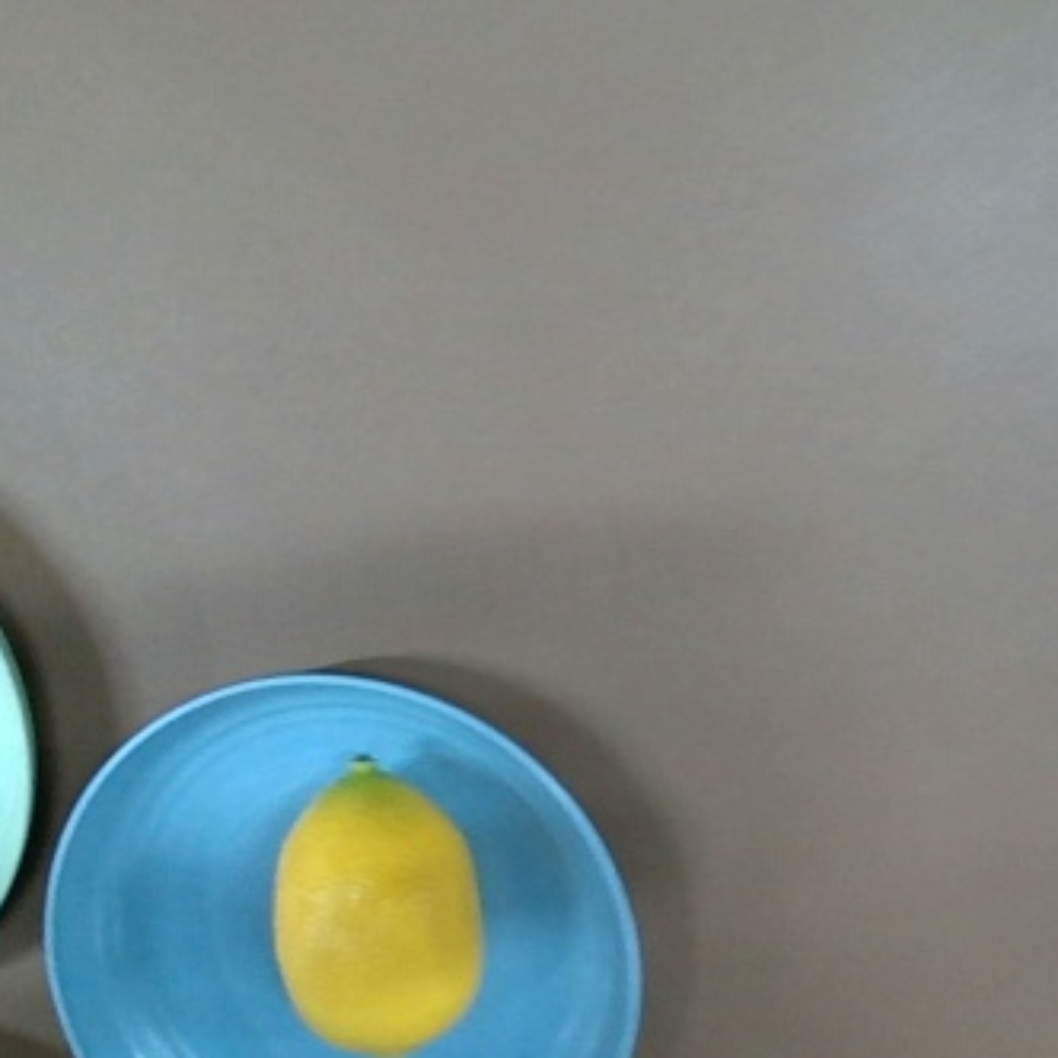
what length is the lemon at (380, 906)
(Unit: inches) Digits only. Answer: 3.3
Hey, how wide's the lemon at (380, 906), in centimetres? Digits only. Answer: 5.9
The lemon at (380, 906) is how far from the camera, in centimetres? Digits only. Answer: 35.4
